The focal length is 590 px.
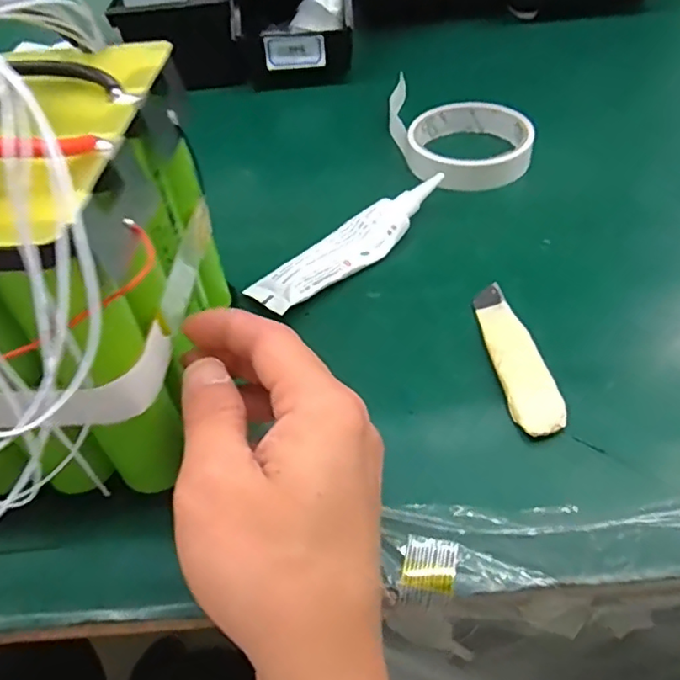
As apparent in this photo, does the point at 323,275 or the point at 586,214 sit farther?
the point at 586,214

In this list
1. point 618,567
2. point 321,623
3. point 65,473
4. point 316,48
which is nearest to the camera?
point 321,623

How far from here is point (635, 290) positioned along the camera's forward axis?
1.782ft

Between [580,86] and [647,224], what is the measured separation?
0.147m

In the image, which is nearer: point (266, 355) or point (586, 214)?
point (266, 355)

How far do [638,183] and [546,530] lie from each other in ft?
1.427

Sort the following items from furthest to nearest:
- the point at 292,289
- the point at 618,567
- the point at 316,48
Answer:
the point at 316,48 → the point at 292,289 → the point at 618,567

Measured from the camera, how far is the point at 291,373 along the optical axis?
199 millimetres

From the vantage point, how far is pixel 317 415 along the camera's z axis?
18.5cm

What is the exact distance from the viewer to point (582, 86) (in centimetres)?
56.1

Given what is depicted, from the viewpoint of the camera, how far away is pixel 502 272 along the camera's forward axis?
608 millimetres

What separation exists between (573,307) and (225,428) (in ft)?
1.539

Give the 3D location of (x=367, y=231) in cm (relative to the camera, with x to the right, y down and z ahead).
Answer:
(1.7, -6.8, 36.6)

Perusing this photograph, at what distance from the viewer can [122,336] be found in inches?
8.16

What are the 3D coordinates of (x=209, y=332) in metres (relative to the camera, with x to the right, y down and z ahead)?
(-0.051, -0.003, 0.229)

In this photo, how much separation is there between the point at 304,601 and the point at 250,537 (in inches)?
0.92

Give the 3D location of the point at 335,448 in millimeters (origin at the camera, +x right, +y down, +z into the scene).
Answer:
(-1, 33, 181)

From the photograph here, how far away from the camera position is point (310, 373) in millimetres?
197

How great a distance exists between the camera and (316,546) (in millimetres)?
170

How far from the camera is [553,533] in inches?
8.97

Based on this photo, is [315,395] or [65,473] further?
[65,473]

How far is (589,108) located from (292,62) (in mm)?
283

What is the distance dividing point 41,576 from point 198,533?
118mm
